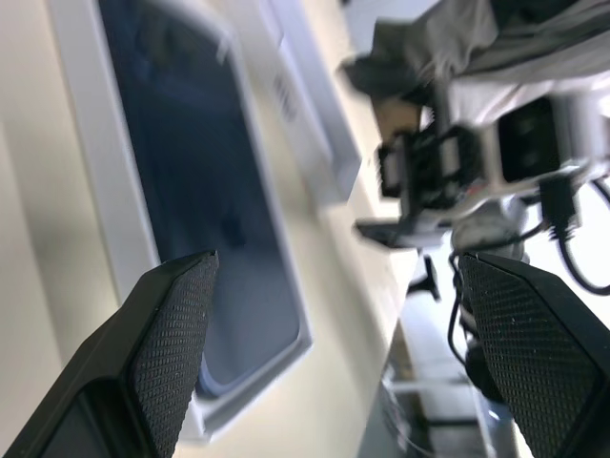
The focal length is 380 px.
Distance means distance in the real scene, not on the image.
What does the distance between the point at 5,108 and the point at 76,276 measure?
2.36 inches

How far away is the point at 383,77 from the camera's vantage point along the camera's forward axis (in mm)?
209

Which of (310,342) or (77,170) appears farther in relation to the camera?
(310,342)

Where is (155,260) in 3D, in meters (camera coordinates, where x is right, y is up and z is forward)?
(-0.053, -0.012, 0.133)

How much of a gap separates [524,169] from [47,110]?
0.23 meters

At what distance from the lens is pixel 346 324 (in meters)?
0.32

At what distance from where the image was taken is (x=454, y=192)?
22.6 centimetres

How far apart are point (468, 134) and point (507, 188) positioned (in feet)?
0.13

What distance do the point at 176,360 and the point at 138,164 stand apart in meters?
0.09

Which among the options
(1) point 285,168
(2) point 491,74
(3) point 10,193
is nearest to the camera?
(3) point 10,193

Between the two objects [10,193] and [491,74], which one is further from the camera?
[491,74]

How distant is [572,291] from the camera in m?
0.07

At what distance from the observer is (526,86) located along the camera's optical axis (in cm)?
73.5

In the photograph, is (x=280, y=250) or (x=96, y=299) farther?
(x=280, y=250)

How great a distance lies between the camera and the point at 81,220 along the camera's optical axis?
13.3cm

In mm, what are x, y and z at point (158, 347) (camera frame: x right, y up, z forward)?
(-26, -21, 65)

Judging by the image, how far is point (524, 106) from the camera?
0.20m

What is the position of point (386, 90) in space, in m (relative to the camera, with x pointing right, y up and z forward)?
(0.048, 0.081, 0.219)

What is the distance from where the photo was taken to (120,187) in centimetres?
13.5

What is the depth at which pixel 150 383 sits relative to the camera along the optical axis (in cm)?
6.1

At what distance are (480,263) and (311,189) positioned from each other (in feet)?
0.83

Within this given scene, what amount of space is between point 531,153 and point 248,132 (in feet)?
0.54

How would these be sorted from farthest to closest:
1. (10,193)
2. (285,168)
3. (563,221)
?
(285,168) → (563,221) → (10,193)
